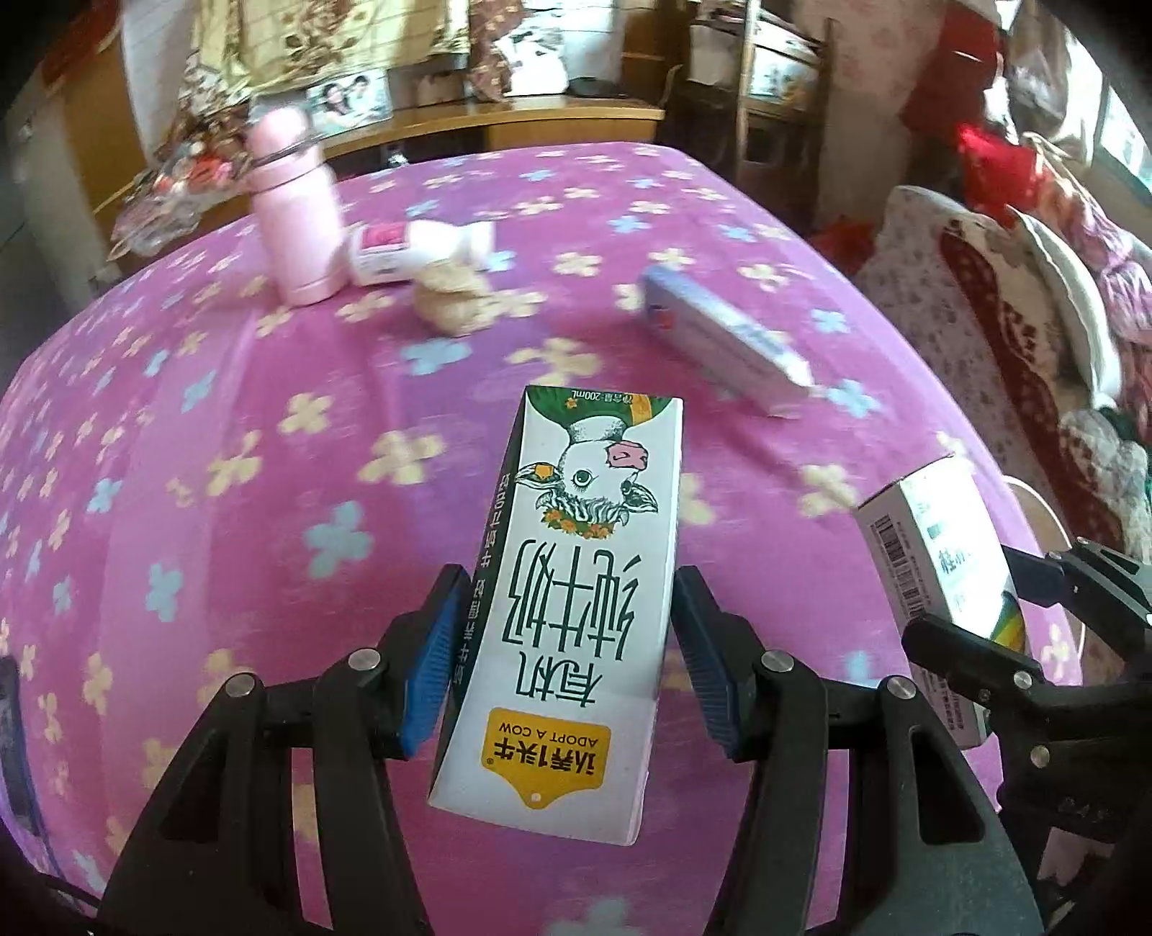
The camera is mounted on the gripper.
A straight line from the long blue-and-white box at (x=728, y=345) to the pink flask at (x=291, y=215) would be 31.5 centimeters long.
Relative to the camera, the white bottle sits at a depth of 28.5 centimeters.
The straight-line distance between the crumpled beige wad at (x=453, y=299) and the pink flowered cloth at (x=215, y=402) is 19.5 centimeters.
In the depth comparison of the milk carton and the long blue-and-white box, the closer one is the milk carton.
